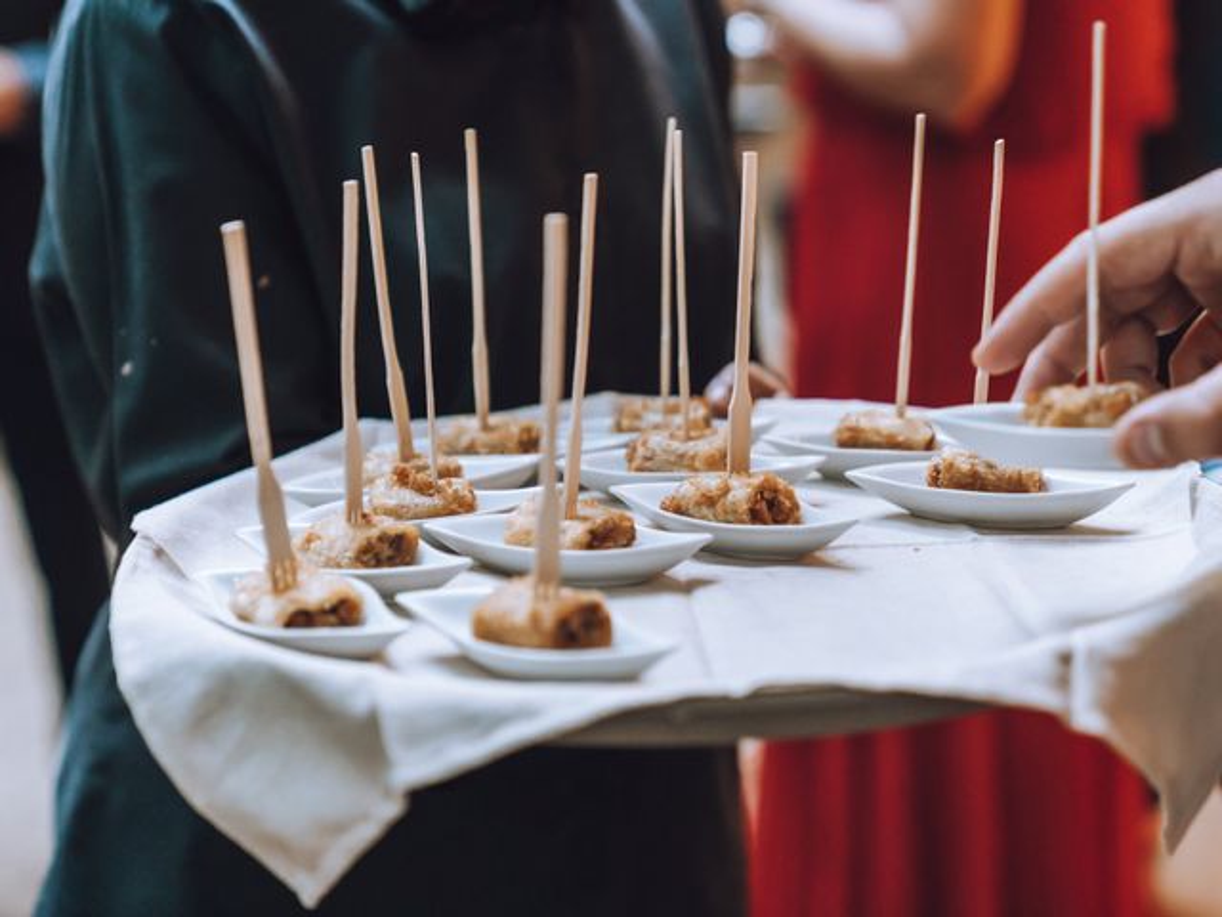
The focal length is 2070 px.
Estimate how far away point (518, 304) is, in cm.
104.9
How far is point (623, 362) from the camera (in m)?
1.130
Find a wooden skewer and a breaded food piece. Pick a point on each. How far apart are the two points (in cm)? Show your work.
Wooden skewer: at (550, 405), depth ≈ 68.3 cm
Breaded food piece: at (736, 499), depth ≈ 80.0 cm
Offset in the image plane ≈ 7.6 cm
Depth offset = 80.0 - 68.3 = 11.7 cm
Straight-line distance = √(offset in the image plane² + depth offset²) = √(7.6² + 11.7²) = 14.0 cm
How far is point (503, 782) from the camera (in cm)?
90.7
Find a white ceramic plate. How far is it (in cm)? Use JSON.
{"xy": [990, 505], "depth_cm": 81.3}
